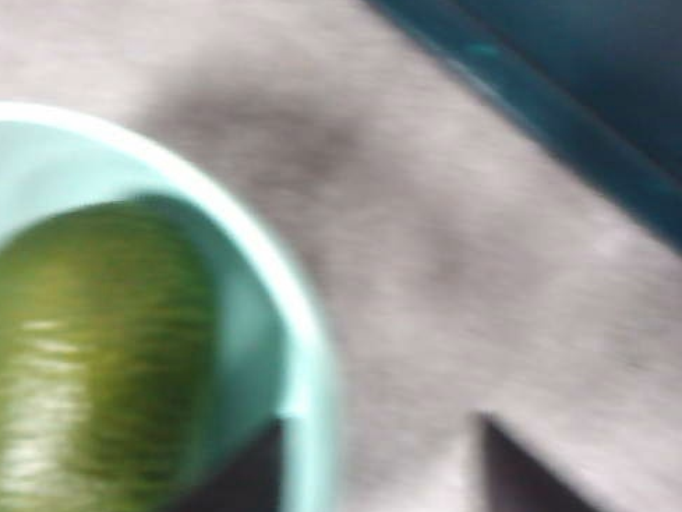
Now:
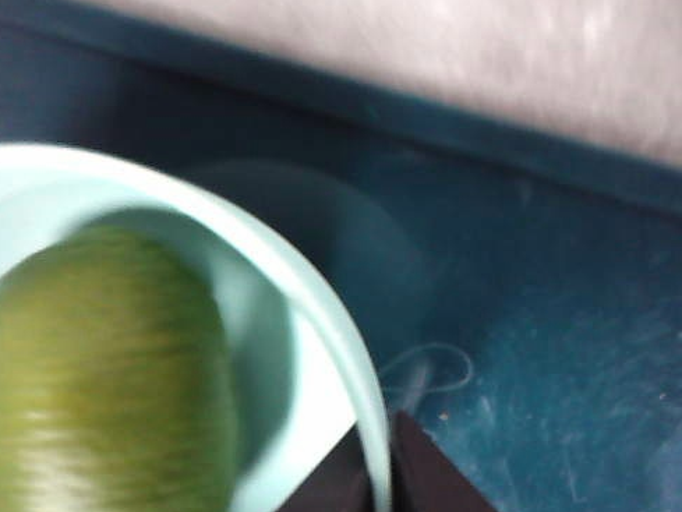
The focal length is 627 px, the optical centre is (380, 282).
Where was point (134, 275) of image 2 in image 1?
moved
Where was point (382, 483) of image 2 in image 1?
moved
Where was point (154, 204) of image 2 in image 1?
moved
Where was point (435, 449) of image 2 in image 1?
on the gripper
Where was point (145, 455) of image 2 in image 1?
moved
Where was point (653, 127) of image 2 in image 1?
out of view
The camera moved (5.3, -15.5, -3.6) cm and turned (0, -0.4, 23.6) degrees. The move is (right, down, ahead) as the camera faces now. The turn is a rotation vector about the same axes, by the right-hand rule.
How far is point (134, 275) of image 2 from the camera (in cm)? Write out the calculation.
Match in image 1: it moved, so can't triangulate
Estimated depth ≈ 12.0 cm
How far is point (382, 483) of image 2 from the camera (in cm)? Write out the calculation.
Match in image 1: it moved, so can't triangulate
Estimated depth ≈ 10.0 cm
